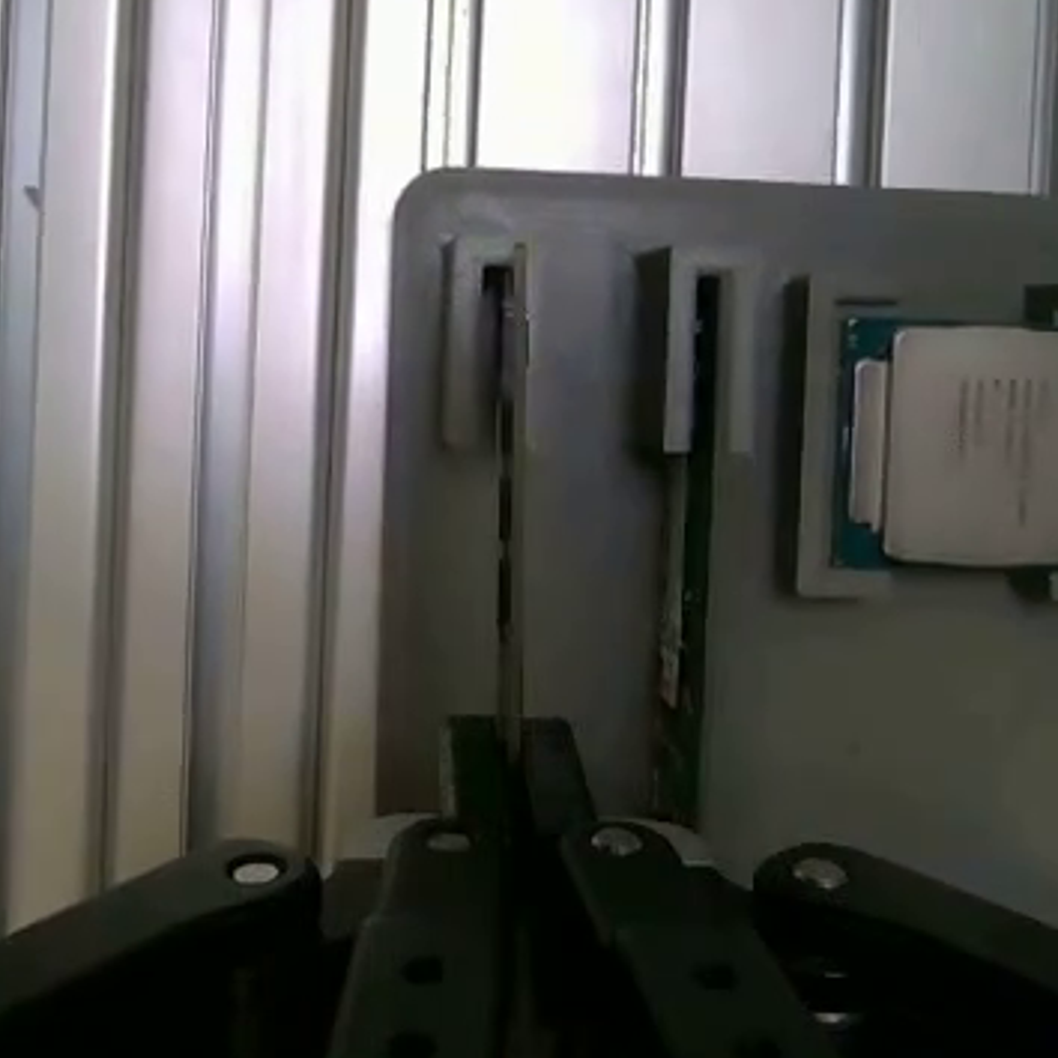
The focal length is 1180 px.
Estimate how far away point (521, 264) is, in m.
0.191
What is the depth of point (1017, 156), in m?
0.227
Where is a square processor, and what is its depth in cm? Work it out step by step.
Location: (978, 446)
Opposite edges: (977, 566), (982, 326)
Apparent size = sqrt((982 - 977)**2 + (566 - 326)**2) = 240 px
Actual size ~ 4.2 cm
Distance from the camera = focal length * actual size / apparent size = 1180 * 4.2 / 240 = 20.6 cm
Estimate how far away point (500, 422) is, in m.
0.203
